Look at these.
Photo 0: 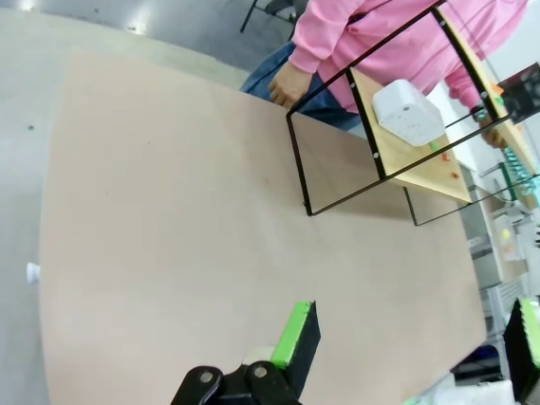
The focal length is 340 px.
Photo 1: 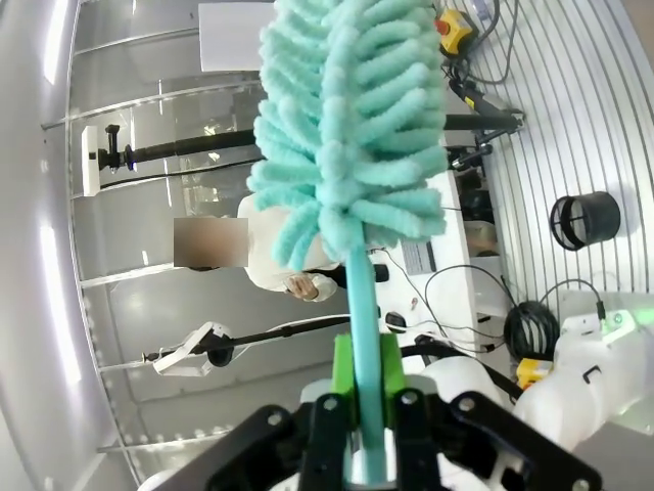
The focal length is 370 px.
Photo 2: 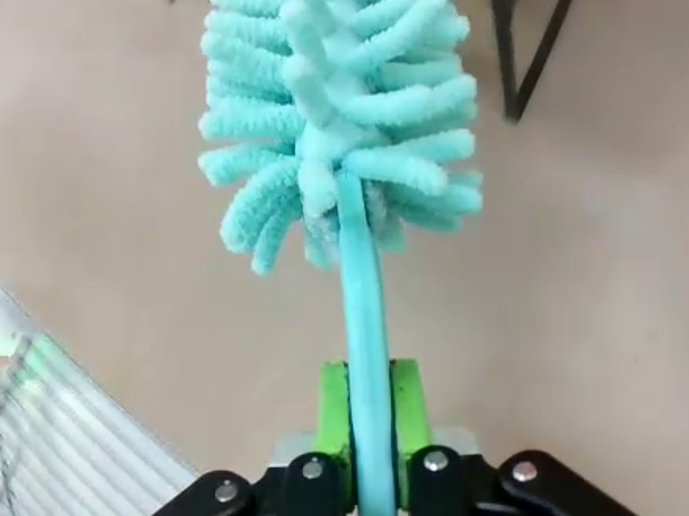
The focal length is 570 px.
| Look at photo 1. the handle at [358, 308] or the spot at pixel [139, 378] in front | the handle at [358, 308] |
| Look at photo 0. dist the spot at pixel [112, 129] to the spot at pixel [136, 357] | 0.315 m |
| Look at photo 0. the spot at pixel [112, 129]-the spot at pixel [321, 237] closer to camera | the spot at pixel [112, 129] |
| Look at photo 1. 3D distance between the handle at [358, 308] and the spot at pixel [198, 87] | 2.861 m |
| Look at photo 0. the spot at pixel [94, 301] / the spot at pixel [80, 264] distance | 0.045 m |
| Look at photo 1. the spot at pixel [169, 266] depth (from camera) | 2.486 m |
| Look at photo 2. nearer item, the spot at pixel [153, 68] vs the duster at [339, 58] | the duster at [339, 58] |
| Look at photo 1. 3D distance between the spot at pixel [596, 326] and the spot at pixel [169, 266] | 2.517 m |
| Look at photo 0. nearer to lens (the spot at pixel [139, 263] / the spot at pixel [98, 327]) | the spot at pixel [98, 327] |
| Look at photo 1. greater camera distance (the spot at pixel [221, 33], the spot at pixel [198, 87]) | the spot at pixel [198, 87] |
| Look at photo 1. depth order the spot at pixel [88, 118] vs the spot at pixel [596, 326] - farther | the spot at pixel [88, 118] |
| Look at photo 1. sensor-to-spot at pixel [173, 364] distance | 1.217 m |
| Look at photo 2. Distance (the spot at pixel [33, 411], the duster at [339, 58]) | 0.718 m |
